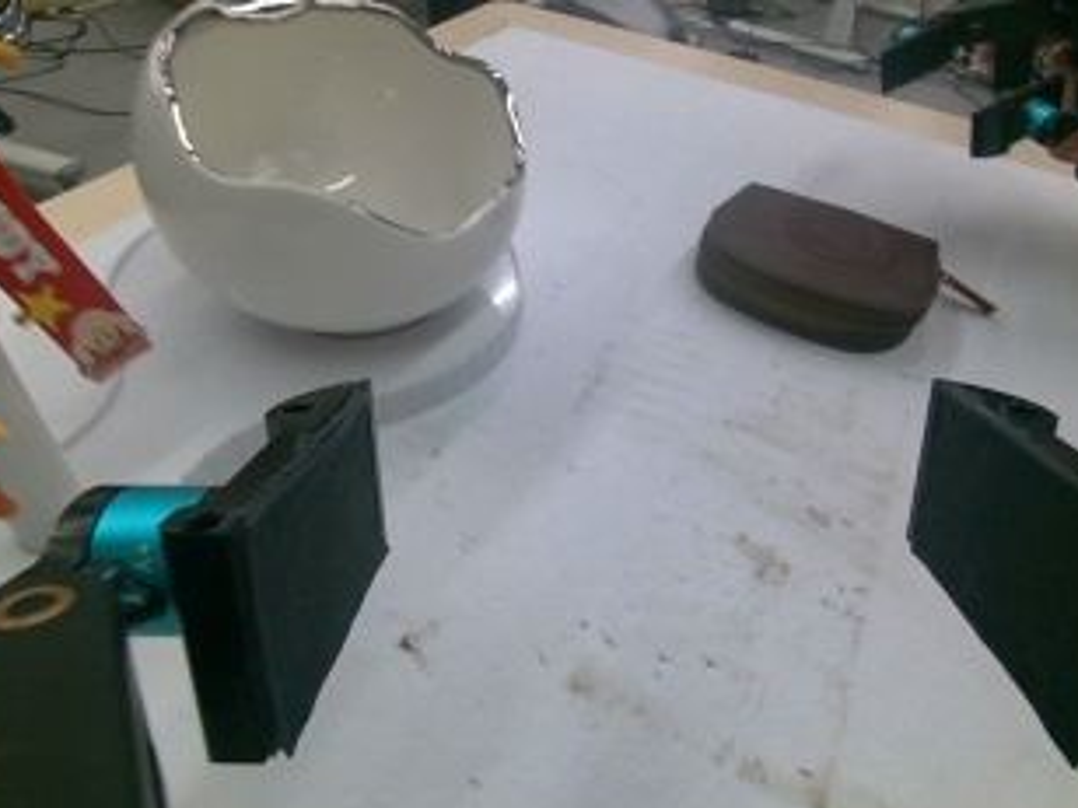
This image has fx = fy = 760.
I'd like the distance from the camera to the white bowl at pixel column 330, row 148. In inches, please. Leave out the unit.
12.4
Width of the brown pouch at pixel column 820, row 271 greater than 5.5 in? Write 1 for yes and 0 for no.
0
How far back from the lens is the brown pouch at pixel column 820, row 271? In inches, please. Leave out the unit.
13.5
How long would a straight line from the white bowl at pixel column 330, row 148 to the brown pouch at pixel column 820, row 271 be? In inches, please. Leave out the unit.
8.6
